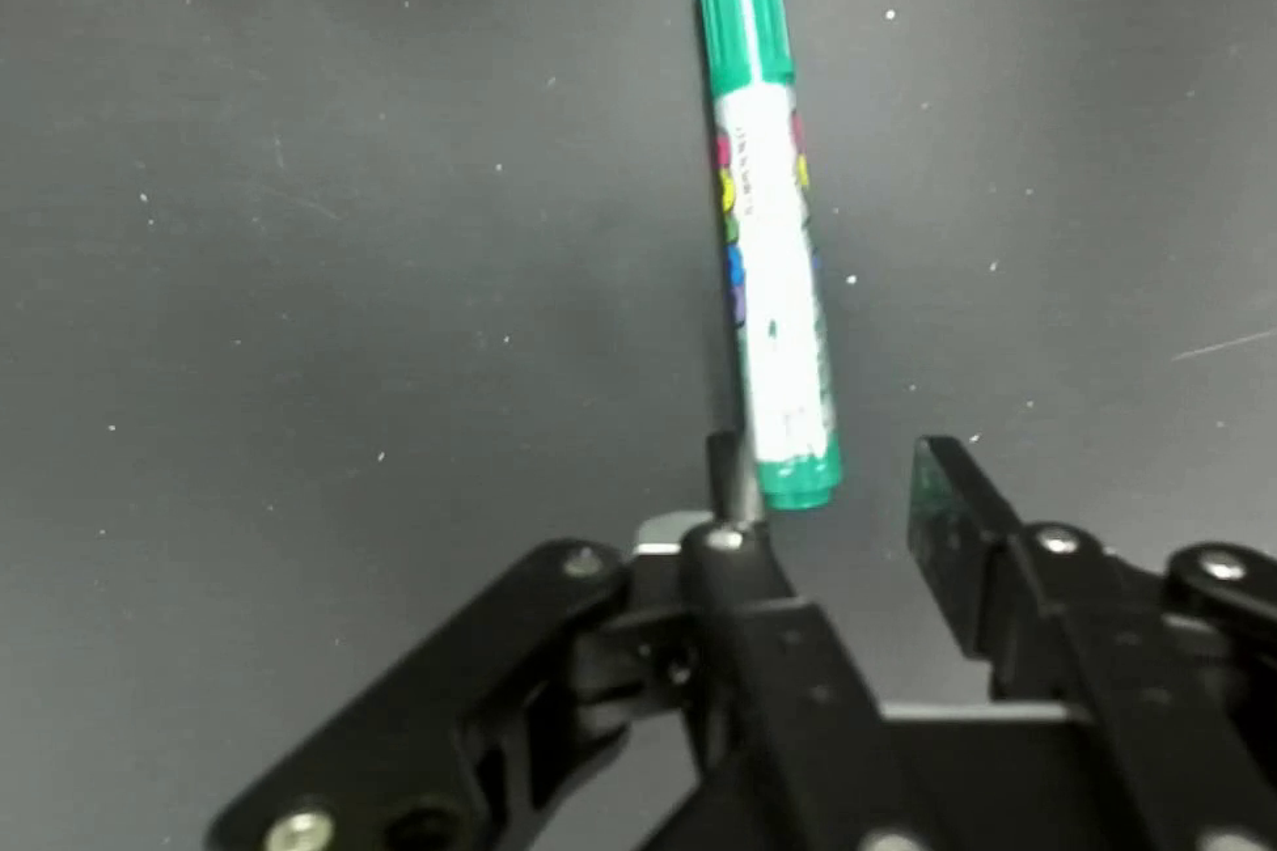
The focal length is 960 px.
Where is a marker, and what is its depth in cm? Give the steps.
Pixel: (761, 176)
Opposite edges: (724, 220), (806, 211)
Apparent span = sqrt((806 - 724)**2 + (220 - 211)**2) = 82 px
Physical span ~ 1.7 cm
Distance = focal length * physical span / apparent span = 960 * 1.7 / 82 = 19.9 cm
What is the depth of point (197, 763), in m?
0.243
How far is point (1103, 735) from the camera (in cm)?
8.5
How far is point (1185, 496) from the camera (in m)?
0.218
